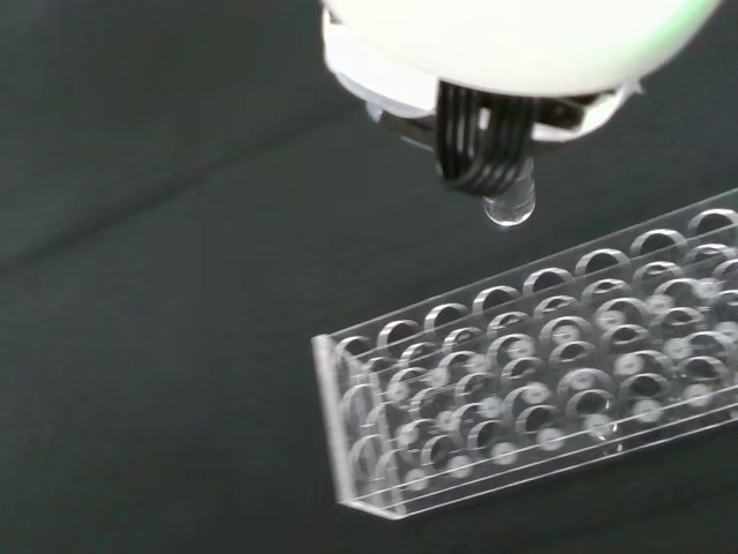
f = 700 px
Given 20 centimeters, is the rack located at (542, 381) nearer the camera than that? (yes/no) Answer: no
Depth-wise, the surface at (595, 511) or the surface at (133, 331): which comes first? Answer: the surface at (595, 511)
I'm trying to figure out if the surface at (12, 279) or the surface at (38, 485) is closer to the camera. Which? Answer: the surface at (38, 485)
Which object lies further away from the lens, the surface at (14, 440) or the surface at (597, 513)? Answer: the surface at (14, 440)
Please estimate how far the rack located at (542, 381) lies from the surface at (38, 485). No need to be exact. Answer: 32 centimeters
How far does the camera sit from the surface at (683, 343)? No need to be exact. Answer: 35 centimeters
